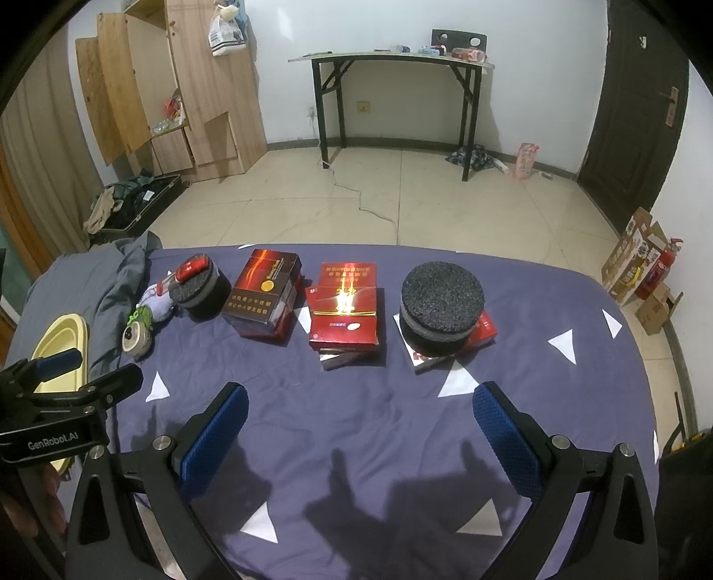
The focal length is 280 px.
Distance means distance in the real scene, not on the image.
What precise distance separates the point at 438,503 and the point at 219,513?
197mm

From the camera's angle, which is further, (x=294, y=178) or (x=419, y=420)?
(x=294, y=178)

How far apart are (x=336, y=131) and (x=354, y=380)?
200.0 centimetres

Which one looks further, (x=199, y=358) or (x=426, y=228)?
(x=426, y=228)

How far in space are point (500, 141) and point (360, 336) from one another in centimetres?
207.6

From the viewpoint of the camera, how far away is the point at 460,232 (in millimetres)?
1231

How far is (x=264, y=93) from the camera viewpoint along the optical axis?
4.928 feet

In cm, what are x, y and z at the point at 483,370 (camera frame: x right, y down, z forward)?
(12.1, 6.8, 24.0)

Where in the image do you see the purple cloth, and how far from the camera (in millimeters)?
(357, 446), 213 millimeters

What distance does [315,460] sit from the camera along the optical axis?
0.207 metres

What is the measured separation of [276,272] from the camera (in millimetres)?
278

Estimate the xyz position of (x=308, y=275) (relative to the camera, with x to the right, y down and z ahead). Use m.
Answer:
(-0.061, -0.030, 0.330)

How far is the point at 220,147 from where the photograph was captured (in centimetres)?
144.8

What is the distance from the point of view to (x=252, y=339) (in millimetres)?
281

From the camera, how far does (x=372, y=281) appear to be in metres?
0.259

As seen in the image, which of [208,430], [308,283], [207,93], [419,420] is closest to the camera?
[208,430]

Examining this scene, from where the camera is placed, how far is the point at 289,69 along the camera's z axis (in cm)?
136.5

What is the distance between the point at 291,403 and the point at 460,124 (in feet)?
6.719
